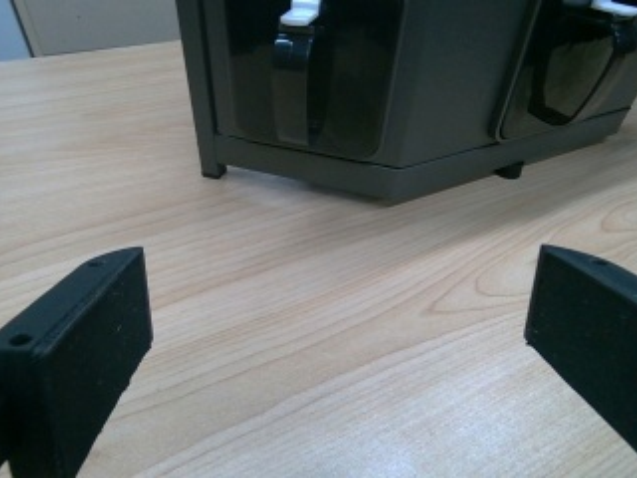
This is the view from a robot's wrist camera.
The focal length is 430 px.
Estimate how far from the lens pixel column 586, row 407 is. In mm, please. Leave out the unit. 164
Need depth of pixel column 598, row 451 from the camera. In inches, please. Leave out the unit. 6.0
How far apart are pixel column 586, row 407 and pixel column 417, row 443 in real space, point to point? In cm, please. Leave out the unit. 6.7
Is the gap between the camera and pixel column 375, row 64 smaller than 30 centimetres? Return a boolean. true
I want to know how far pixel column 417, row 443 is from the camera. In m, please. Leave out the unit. 0.149
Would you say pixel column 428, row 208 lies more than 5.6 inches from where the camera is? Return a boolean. true
